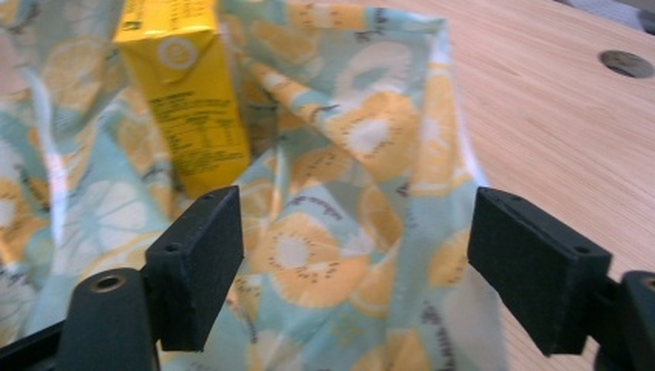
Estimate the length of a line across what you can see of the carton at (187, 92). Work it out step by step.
True span ≈ 4.3 cm
Endpoints: (148, 102), (232, 82)
Span in the image = √((232 − 148)² + (102 − 82)²) = 86 px
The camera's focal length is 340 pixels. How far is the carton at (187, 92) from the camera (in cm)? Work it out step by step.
Depth = focal length × true span / span in the image = 340 × 4.3 / 86 = 17.0 cm
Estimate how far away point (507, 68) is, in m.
0.317
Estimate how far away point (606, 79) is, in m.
0.311
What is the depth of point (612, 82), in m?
0.308
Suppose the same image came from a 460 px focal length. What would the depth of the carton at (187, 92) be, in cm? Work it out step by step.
Depth = focal length × true span / span in the image = 460 × 4.3 / 86 = 23.0 cm
